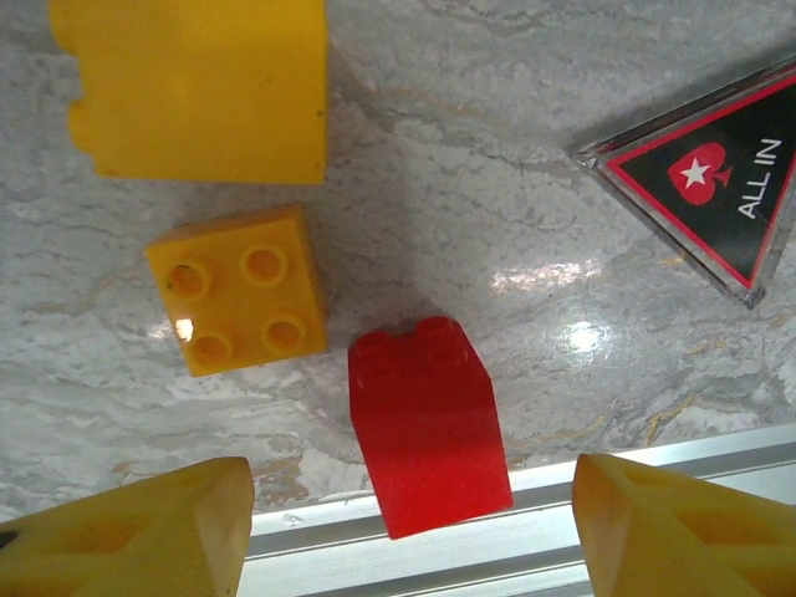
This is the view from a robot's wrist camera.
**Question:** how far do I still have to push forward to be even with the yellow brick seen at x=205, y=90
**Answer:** Around 23 mm to go.

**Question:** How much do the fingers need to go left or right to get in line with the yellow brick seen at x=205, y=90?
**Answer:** 36 mm left, approximately.

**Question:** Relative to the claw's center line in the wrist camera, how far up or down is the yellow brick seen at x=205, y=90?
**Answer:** 68 mm up in the tool frame.

